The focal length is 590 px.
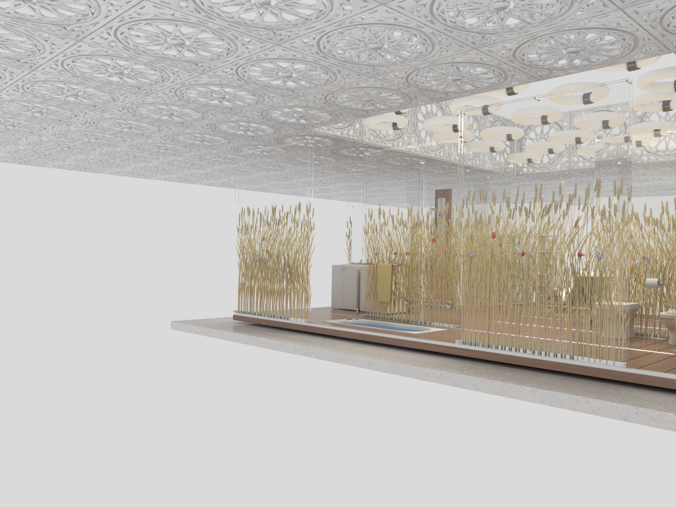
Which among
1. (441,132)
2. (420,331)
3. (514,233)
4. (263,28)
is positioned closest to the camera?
(263,28)

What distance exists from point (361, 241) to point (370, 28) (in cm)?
644

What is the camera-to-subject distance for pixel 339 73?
19.3ft

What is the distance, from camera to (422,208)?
27.6 ft

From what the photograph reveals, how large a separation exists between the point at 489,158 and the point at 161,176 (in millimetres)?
9800

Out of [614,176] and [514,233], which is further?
[514,233]

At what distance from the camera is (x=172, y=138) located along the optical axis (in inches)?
368

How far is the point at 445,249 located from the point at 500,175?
2126 mm

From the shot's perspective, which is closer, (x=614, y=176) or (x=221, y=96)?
(x=614, y=176)

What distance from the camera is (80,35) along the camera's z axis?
4.98 meters

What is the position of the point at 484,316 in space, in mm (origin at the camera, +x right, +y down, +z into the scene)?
(1570, 674, 6259)

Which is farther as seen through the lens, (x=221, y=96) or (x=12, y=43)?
(x=221, y=96)

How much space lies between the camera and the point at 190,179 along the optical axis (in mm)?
14626

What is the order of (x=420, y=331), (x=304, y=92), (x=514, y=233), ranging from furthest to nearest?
(x=420, y=331) → (x=304, y=92) → (x=514, y=233)

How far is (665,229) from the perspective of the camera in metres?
7.30

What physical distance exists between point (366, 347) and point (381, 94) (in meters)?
3.03

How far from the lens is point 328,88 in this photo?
21.1 ft

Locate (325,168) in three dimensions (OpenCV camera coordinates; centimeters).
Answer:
(-27, -178, 1229)

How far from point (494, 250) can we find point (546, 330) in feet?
3.22

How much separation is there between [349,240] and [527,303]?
5.60 meters

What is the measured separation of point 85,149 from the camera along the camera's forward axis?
10542 millimetres

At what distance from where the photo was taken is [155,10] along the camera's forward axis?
443 cm

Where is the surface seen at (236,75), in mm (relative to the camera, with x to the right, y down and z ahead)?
(-1048, -1828, 6017)
